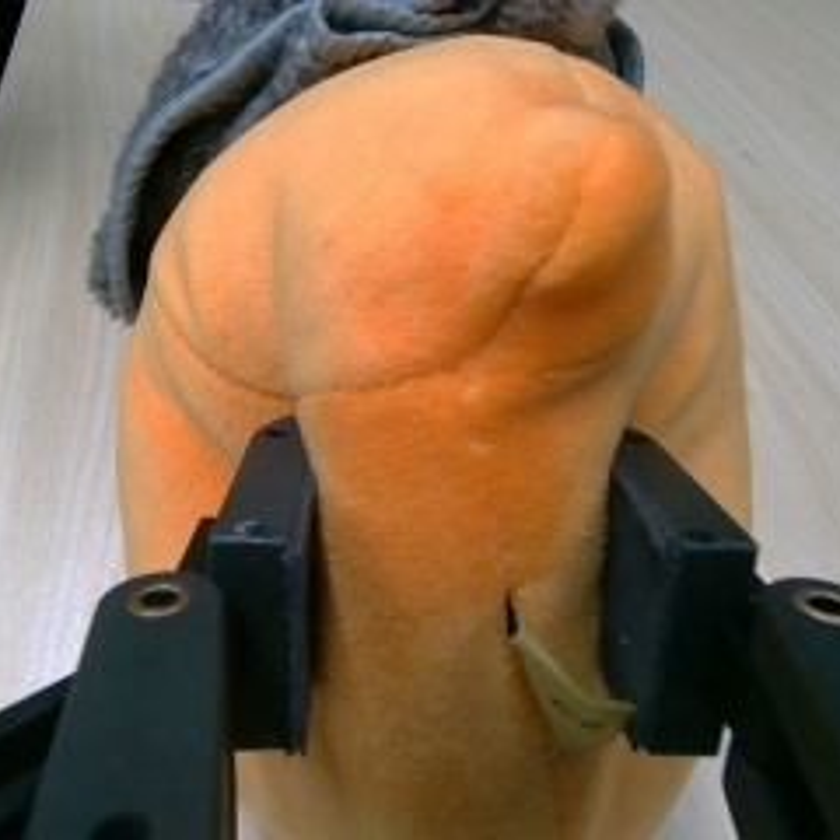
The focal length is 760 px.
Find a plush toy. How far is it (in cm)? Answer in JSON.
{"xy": [453, 351], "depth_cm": 8.1}
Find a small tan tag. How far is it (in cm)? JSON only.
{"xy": [565, 687], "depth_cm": 8.1}
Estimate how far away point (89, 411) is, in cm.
22.2
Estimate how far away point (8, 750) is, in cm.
6.4
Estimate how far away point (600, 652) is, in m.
0.088
